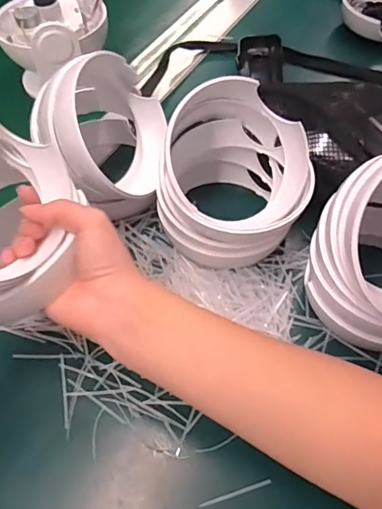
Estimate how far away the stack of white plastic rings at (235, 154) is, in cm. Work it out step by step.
Endpoints: (235, 75), (235, 268)
Physical size ~ 15.8 cm
Apparent size = 268 - 75 = 193 px
Focal length ~ 470 px
Depth = focal length * physical size / apparent size = 470 * 15.8 / 193 = 38.5 cm
